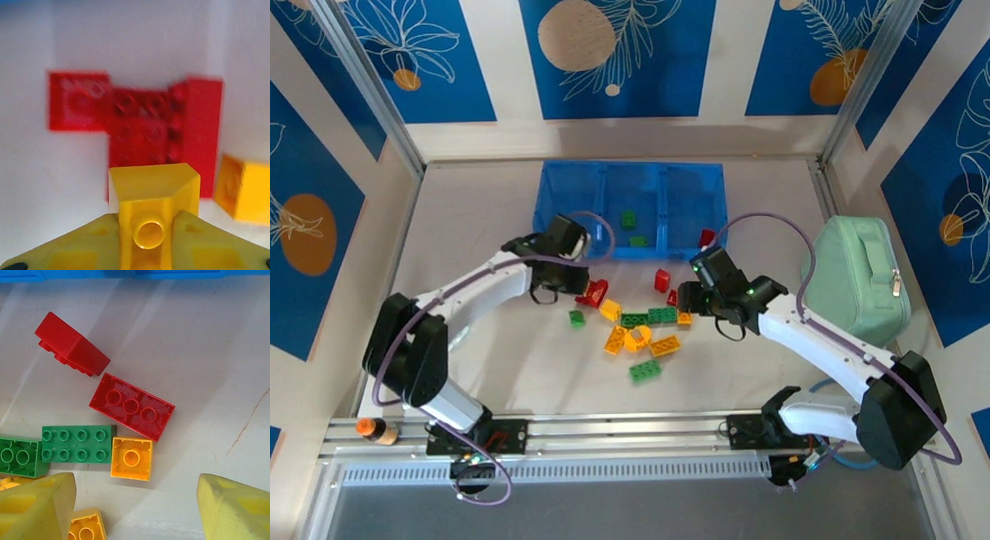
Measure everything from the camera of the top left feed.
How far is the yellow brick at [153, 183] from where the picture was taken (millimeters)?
about 97 mm

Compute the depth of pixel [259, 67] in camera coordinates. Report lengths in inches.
about 6.9 in

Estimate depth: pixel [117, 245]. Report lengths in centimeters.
about 7.2 cm

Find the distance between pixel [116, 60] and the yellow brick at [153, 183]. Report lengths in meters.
about 0.096 m

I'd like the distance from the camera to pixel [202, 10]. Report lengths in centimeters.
about 17.0 cm

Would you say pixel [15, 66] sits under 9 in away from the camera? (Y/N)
Y

